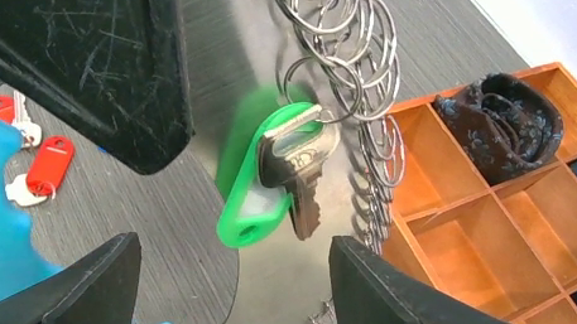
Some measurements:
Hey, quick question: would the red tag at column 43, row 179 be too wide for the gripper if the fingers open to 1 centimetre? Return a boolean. true
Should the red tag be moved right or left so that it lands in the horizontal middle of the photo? right
